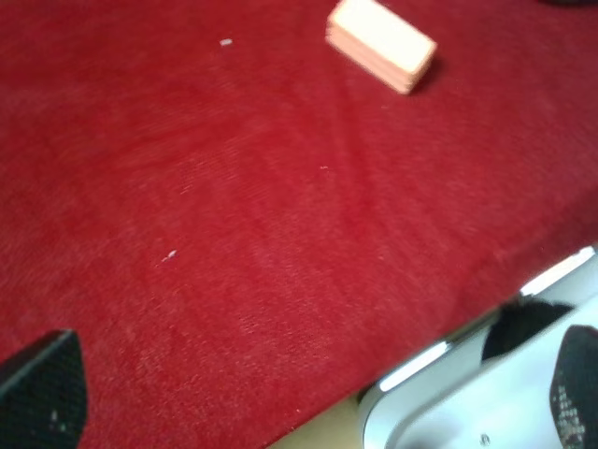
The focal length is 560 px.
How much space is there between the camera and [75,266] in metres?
0.37

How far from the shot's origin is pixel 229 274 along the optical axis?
37.4 cm

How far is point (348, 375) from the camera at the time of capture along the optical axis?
1.196 ft

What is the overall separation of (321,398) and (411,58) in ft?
0.73

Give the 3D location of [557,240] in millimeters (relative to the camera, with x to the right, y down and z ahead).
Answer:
(168, 9, 380)

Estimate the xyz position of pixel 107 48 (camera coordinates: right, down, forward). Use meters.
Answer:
(-0.136, -0.124, 0.396)

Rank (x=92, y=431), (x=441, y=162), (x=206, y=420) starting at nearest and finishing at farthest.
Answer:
(x=92, y=431), (x=206, y=420), (x=441, y=162)

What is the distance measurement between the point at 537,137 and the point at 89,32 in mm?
318

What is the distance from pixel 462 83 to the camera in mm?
395

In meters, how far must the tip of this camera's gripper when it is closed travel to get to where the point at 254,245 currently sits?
0.26

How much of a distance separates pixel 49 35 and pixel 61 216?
0.13 meters

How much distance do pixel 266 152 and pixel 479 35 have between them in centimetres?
17.1

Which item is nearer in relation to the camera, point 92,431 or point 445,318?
point 92,431

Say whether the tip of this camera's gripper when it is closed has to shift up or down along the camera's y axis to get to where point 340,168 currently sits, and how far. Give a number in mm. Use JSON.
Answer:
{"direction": "up", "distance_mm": 70}

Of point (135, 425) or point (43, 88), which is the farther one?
point (43, 88)

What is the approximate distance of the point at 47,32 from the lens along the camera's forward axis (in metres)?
0.40

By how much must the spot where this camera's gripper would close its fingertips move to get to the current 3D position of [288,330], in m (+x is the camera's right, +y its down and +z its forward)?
(-0.014, 0.037, 0.245)

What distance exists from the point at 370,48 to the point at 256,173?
0.361 feet

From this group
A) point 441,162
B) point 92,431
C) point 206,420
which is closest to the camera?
point 92,431

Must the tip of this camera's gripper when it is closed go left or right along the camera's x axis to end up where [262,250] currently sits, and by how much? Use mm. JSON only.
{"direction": "left", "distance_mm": 31}

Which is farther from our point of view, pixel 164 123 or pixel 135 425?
pixel 164 123

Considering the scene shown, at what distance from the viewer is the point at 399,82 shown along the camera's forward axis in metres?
0.38

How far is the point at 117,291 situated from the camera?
14.61 inches

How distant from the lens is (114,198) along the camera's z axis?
381 millimetres

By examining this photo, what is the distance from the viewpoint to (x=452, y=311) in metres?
0.37

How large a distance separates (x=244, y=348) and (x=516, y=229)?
0.20 metres

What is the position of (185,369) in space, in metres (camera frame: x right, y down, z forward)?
(-0.076, 0.091, 0.363)
